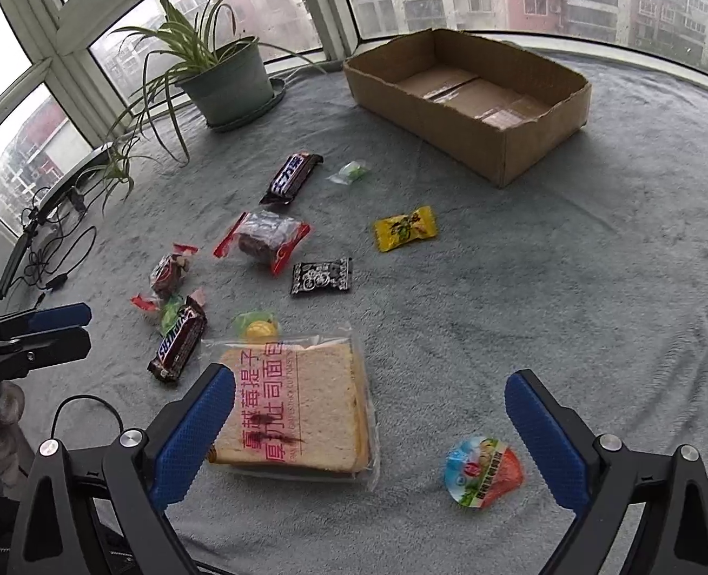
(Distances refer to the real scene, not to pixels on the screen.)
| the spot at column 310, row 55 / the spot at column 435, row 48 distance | 25.7 cm |
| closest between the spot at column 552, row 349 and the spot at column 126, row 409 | The spot at column 552, row 349 |
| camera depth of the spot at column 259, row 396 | 18.9 cm |
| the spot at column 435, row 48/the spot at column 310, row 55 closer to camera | The spot at column 435, row 48 |
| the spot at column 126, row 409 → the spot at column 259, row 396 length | 18.9 cm |
